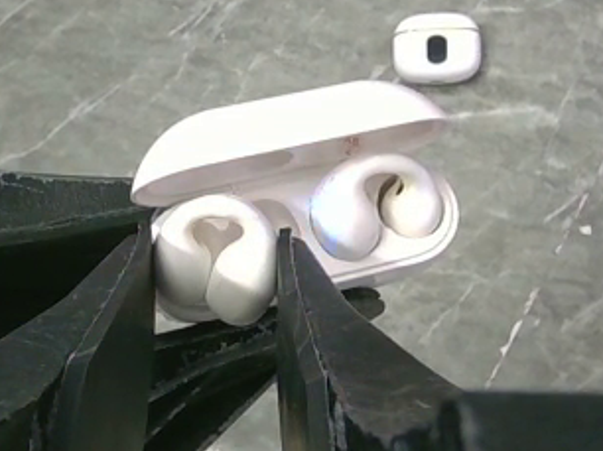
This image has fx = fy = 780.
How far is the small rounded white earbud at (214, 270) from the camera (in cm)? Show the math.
Real size: about 2.4 cm
Edges: (214, 195), (214, 314)
Size in the image = 314 - 195 = 119 px
Distance = focal length * real size / size in the image = 780 * 2.4 / 119 = 15.7 cm
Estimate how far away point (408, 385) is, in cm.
7.9
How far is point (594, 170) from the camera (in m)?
0.459
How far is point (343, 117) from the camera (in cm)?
14.8
